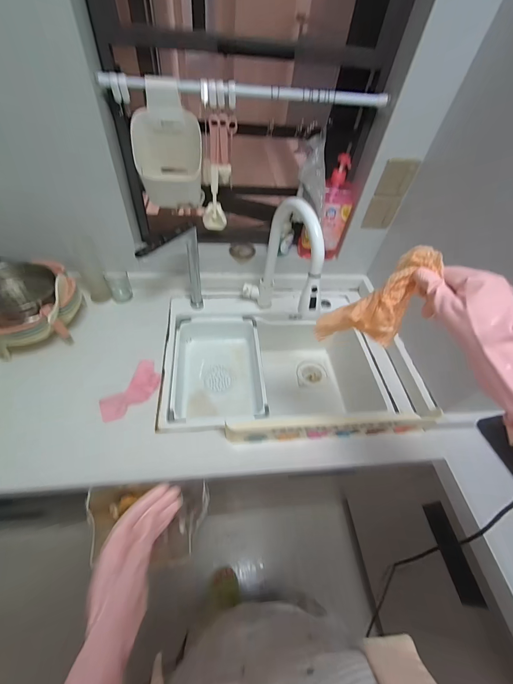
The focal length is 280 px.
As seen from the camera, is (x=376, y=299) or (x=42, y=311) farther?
(x=42, y=311)

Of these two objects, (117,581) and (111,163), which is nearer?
(117,581)

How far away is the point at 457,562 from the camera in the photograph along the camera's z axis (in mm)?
663

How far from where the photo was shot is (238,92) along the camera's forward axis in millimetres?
604

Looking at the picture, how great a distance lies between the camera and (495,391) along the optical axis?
11.74 inches

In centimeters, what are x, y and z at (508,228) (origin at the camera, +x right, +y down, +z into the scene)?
(84.5, -38.3, 97.5)

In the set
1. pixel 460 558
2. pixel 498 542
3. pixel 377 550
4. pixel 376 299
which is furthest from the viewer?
pixel 377 550

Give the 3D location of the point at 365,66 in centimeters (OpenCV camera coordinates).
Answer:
(24.8, -63.3, 65.8)

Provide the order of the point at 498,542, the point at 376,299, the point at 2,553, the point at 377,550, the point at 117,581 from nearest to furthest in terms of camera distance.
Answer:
the point at 117,581, the point at 376,299, the point at 498,542, the point at 377,550, the point at 2,553

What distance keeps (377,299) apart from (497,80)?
1.857ft

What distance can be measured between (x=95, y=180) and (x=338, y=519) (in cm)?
147.5

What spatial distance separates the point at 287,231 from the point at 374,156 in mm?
279

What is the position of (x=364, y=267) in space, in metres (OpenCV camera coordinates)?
(0.407, -0.285, 1.087)

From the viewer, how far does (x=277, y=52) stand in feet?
1.94

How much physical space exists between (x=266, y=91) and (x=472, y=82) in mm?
412

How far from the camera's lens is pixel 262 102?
62.3 cm

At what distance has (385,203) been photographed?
80.6cm

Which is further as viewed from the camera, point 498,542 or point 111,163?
point 111,163

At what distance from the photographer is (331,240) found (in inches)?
34.08

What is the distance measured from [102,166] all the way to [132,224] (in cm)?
16.0

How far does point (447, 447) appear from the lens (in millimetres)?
648

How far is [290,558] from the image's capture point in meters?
1.15

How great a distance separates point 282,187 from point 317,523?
1278 millimetres
